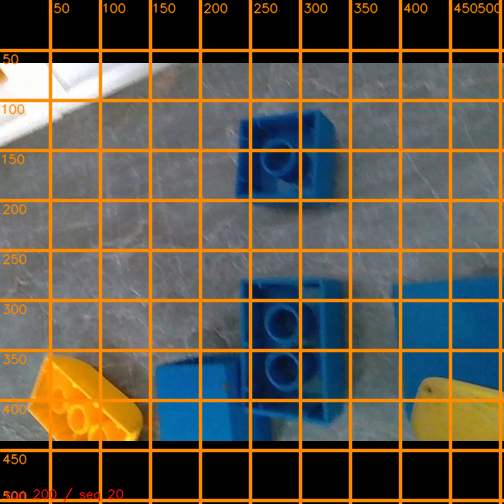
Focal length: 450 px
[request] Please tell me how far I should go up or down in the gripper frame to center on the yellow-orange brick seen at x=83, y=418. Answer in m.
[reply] 0.10 meters down
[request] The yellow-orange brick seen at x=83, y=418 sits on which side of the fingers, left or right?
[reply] Left
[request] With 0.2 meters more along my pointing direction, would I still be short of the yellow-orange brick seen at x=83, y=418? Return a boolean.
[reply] False
